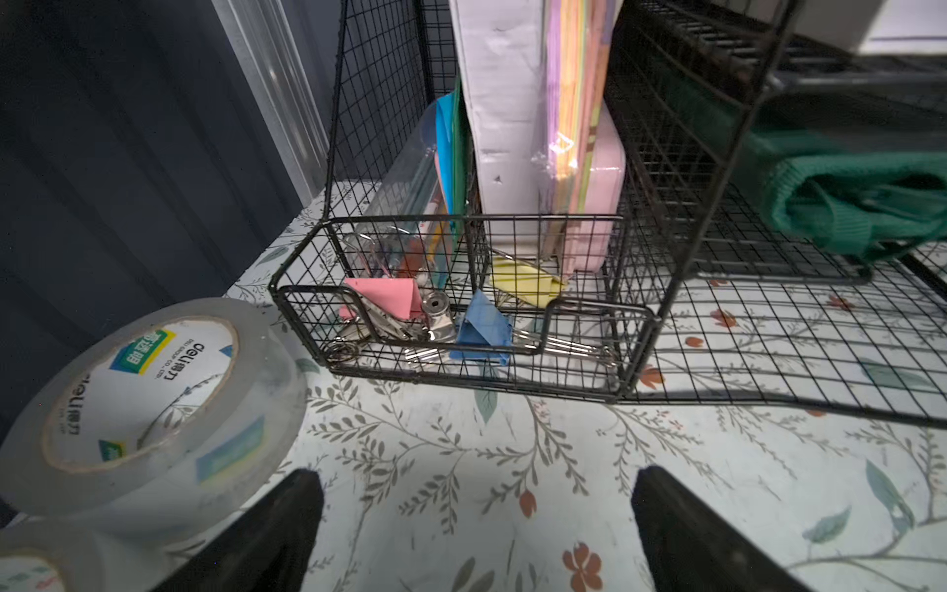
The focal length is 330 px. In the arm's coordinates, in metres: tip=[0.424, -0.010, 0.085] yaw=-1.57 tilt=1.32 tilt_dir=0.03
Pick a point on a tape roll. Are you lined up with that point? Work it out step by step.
Tape roll: at (149, 410)
Going straight down, the gripper lands at: (486, 556)
Gap right in the picture ≈ -0.203 m
Gap up in the picture ≈ 0.069 m
Picture right, in the arm's axes = (cos(yaw), sin(yaw)) = (cos(-1.57), sin(-1.57)) = (0.001, -1.000)
Picture up, in the arm's axes = (-sin(yaw), cos(yaw)) = (1.000, 0.001)
Move = gap right * picture right + gap up * picture up = -0.203 * (0.001, -1.000) + 0.069 * (1.000, 0.001) = (0.069, 0.203) m
Goal = tip + move = (0.424, -0.010) + (0.069, 0.203) = (0.493, 0.193) m
Distance to move = sqrt(0.069^2 + 0.203^2) = 0.214 m
Lined up (within 0.02 m)? 0.214 >= 0.02, so no
